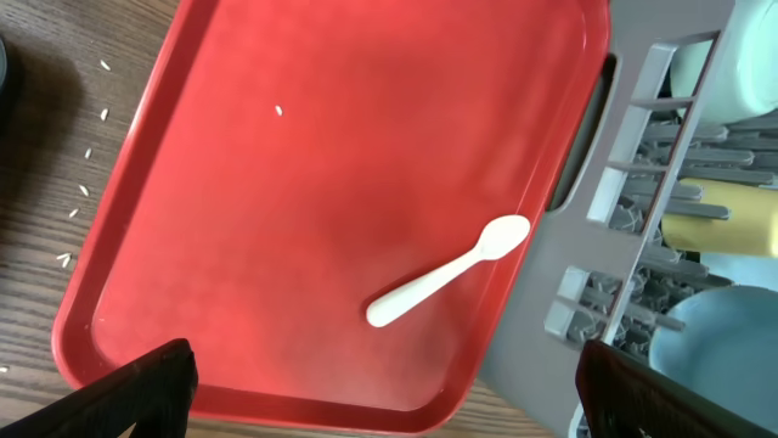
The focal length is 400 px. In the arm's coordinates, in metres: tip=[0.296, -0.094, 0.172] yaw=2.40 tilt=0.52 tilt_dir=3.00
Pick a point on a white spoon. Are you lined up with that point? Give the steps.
White spoon: at (506, 231)
Going straight down, the gripper lands at: (268, 227)
Error right in the image ~ 0.191 m
Error up in the image ~ -0.016 m
Image right, in the arm's axes = (cos(yaw), sin(yaw)) = (cos(2.40), sin(2.40)) = (-0.737, 0.675)
Image up, in the arm's axes = (-sin(yaw), cos(yaw)) = (-0.675, -0.737)
Move = error right * image right + error up * image up = 0.191 * (-0.737, 0.675) + (-0.016) * (-0.675, -0.737) = (-0.130, 0.141) m
New position = tip + move = (0.296, -0.094) + (-0.130, 0.141) = (0.166, 0.047) m
Length of the move = sqrt((-0.130)**2 + 0.141**2) = 0.192 m
Lined up (within 0.02 m)? 0.192 >= 0.02, so no
